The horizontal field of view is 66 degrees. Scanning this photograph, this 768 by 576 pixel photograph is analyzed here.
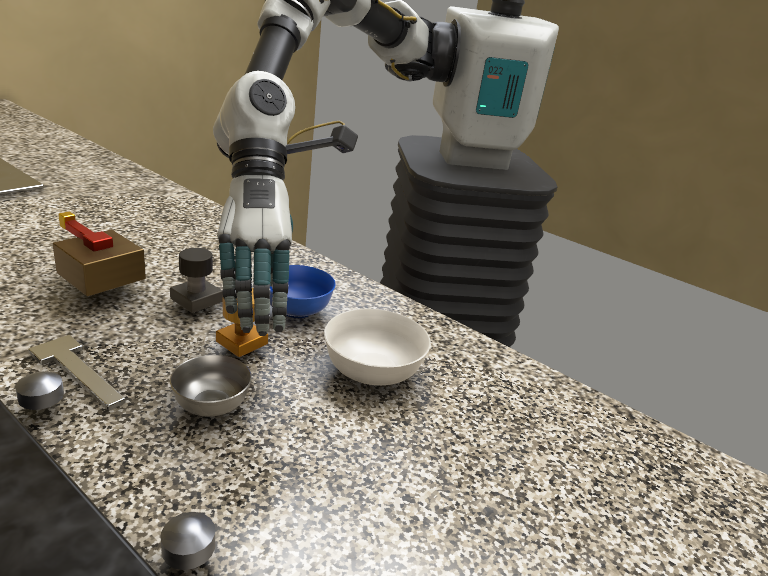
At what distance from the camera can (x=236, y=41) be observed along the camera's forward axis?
2351 millimetres

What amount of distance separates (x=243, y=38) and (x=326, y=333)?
1973mm

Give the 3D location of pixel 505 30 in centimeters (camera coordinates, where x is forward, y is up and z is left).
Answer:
(113.8, 49.2, -23.2)

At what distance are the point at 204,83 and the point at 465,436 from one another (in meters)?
2.04

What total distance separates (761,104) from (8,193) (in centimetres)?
334.3

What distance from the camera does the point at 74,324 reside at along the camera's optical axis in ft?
2.66

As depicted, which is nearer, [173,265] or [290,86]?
[173,265]

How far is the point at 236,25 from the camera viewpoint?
2.32 m

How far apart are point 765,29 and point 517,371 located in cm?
303.9

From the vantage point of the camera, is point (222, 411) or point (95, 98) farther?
point (95, 98)

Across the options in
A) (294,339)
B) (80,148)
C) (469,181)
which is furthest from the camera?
(80,148)

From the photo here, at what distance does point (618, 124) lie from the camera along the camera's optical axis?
3.51 meters

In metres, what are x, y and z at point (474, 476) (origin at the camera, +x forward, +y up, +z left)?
(0.652, -0.206, -0.099)

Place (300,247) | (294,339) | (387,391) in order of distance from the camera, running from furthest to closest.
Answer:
(300,247) → (294,339) → (387,391)

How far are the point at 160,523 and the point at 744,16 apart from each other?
3528 mm

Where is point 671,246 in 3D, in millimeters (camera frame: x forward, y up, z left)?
(3519, 245, -1698)

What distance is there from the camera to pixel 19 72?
1.81 m

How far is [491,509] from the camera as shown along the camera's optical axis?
0.61 metres

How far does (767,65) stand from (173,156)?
288.0 centimetres

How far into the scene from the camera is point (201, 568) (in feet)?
1.69

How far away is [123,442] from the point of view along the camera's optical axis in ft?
2.07

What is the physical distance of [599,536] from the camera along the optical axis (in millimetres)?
599

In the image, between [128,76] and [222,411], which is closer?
[222,411]
